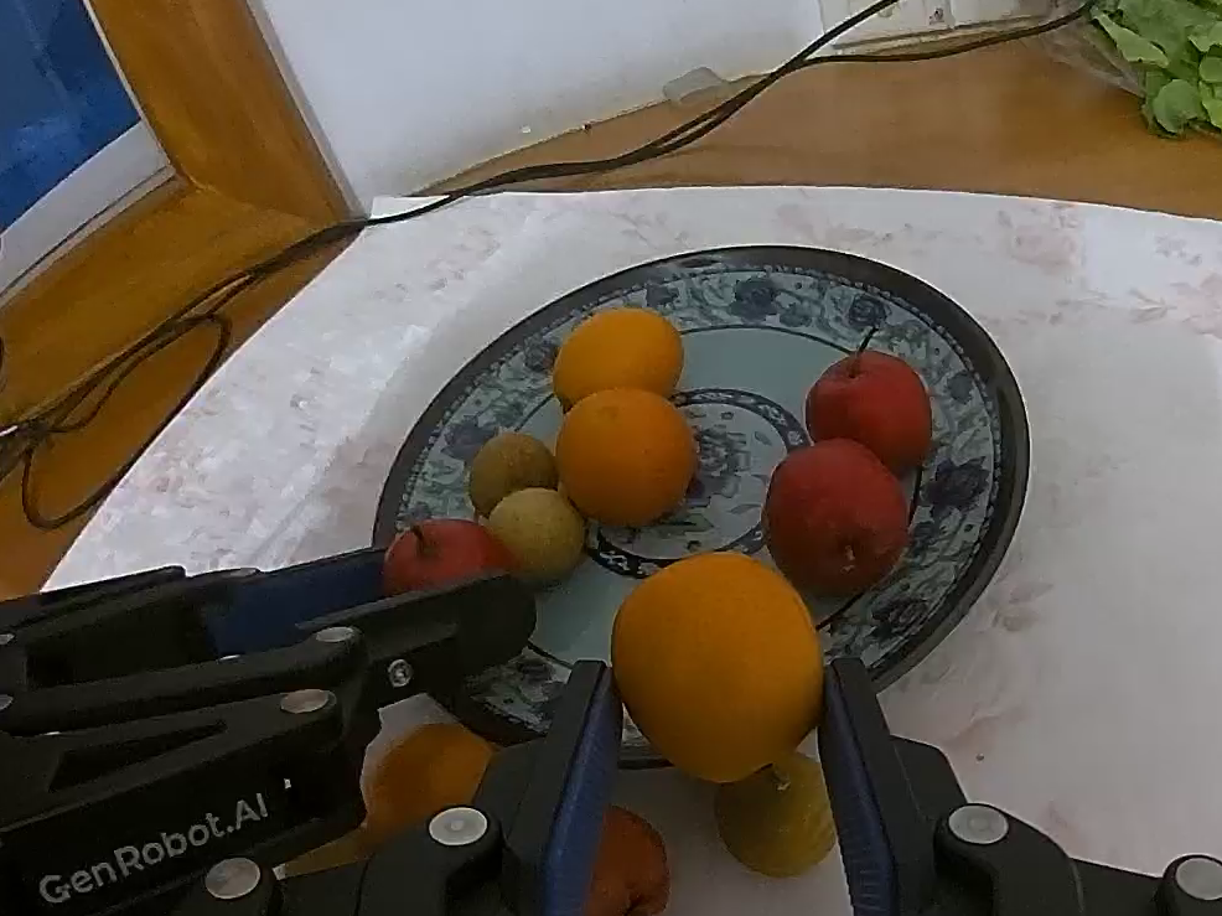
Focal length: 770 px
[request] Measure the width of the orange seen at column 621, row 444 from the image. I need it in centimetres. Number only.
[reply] 3.5
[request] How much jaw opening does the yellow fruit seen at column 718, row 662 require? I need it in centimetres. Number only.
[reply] 3.1
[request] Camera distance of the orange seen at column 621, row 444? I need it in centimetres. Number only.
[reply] 18.1
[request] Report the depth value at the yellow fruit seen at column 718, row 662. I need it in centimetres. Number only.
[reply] 10.7
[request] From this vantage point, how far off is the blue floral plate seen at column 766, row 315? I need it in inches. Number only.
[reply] 9.5
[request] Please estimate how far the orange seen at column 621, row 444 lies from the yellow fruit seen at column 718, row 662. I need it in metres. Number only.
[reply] 0.085
